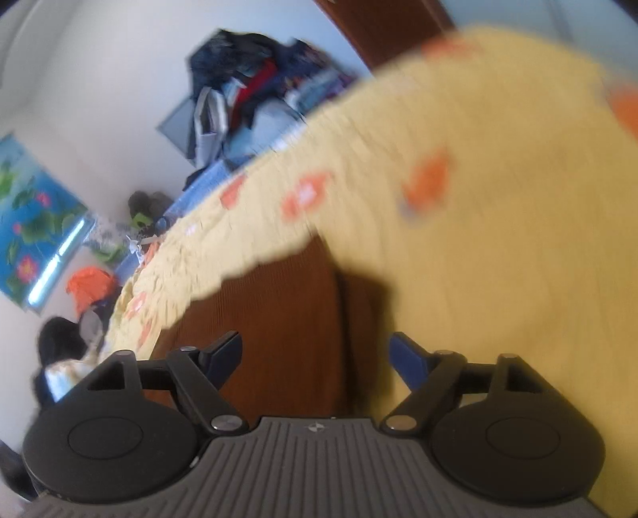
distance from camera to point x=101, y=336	79.8 cm
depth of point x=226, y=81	162.1 cm
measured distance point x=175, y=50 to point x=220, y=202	210.7 cm
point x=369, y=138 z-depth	39.4 cm
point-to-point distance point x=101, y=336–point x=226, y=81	167.6 cm
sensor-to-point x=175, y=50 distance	173.1 cm
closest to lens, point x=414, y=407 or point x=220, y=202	Point x=414, y=407
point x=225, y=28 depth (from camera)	165.2 cm
